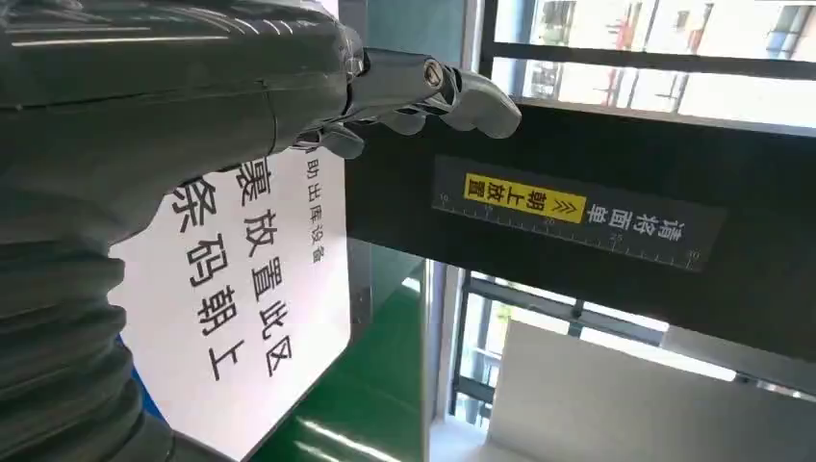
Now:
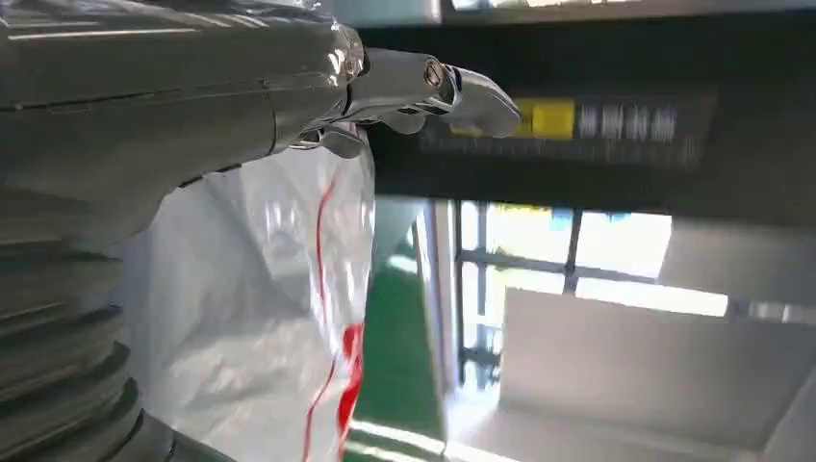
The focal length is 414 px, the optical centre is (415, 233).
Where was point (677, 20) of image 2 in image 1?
[694, 131]
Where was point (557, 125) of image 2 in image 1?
[567, 210]
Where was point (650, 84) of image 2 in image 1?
[661, 185]
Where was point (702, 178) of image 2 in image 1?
[705, 282]
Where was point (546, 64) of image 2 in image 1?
[562, 151]
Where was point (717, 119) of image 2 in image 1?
[724, 229]
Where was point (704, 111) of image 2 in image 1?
[713, 219]
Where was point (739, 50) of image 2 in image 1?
[752, 168]
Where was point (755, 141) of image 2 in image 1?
[761, 255]
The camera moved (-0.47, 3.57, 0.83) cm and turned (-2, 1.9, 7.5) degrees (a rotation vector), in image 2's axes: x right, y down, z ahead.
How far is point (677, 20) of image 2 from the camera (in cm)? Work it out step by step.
In image 1: (694, 131)
Lens distortion: small
With the camera's turn undone = (694, 131) rotated by (2, -1.9, -7.5) degrees = (661, 83)
Disparity in y = 83 - 20 = 63 px
Pixels from centre = 83 - 233 = -150 px
Depth = (focal length × move down - pixels from centre × move ahead) / disparity = (414 × 3.57 - (-150) × 0.83) / 63 = (1477.98 - (-124.5)) / 63 = 1602.48 / 63 = 25.4 cm
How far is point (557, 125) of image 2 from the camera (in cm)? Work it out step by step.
In image 1: (567, 210)
Lens distortion: small
With the camera's turn undone = (567, 210) rotated by (2, -1.9, -7.5) degrees = (547, 177)
Disparity in y = 177 - 125 = 52 px
Pixels from centre = 177 - 233 = -56 px
Depth = (focal length × move down - pixels from centre × move ahead) / disparity = (414 × 3.57 - (-56) × 0.83) / 52 = (1477.98 - (-46.48)) / 52 = 1524.46 / 52 = 29.3 cm
